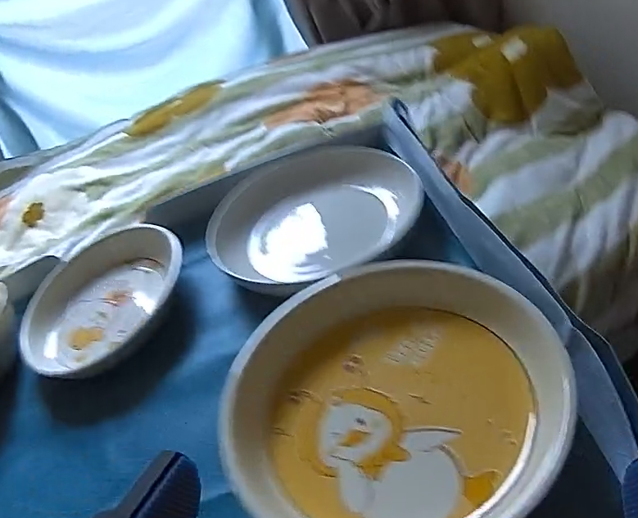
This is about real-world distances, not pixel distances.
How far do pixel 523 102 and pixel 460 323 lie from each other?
62.9 centimetres

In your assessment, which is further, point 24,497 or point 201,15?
point 201,15

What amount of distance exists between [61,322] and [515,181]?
1.945 ft

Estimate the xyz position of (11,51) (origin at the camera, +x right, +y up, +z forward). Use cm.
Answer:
(-101.0, 68.0, 130.4)

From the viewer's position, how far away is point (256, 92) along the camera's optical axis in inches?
42.90

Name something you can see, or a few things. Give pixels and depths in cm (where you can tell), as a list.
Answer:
- flowered quilt [571,165]: 66.1 cm
- white plate [319,223]: 43.6 cm
- yellow duck plate [400,424]

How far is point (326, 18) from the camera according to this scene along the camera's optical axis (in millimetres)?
1399

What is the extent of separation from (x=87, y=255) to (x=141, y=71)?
1.239m

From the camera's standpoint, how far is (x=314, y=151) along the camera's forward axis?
1.535 feet

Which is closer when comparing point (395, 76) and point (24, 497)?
point (24, 497)

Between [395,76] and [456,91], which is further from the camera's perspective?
[395,76]

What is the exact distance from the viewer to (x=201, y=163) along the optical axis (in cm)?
95.6

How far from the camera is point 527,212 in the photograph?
24.20 inches

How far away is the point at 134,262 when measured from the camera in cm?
45.5

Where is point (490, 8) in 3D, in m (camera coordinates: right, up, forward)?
(0.498, 0.801, 1.378)

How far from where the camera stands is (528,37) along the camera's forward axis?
78.8 centimetres

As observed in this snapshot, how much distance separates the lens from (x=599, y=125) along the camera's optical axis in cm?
71.3

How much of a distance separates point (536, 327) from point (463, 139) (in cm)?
59.5
